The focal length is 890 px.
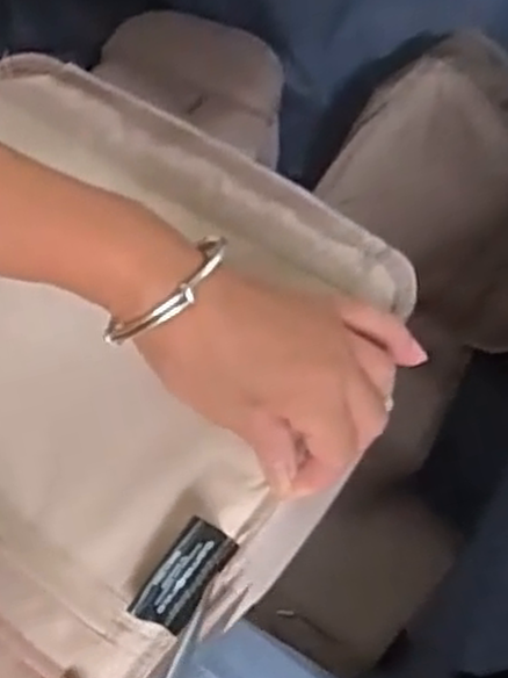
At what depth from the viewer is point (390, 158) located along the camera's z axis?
4.153ft

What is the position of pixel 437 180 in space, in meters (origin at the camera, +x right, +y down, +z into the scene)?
(0.228, -0.190, 1.257)

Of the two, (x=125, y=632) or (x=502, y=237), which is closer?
(x=125, y=632)

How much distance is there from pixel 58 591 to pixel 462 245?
0.951m

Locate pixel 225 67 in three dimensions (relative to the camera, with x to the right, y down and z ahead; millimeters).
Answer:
(-48, -363, 1350)

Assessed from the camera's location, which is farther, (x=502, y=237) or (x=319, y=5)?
(x=319, y=5)

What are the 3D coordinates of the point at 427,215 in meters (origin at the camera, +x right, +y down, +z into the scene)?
(0.221, -0.151, 1.281)

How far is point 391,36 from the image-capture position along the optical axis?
4.345 ft

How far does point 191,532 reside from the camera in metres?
0.406

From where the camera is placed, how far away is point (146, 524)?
42.6cm

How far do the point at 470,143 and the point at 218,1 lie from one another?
0.442 meters

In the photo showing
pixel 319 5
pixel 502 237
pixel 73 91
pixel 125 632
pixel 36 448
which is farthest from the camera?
pixel 319 5

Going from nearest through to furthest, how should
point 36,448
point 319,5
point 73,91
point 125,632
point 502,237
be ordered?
point 125,632 → point 36,448 → point 73,91 → point 502,237 → point 319,5

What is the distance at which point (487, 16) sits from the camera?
1.226m

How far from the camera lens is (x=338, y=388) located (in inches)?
15.19

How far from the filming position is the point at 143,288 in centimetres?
36.2

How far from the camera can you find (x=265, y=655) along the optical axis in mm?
516

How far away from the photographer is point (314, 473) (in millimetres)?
412

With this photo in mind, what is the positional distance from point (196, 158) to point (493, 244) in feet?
2.681

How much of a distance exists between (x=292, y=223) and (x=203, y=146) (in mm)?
69

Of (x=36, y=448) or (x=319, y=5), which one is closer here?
(x=36, y=448)

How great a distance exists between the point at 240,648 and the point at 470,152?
850mm

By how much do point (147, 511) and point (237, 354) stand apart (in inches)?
4.07
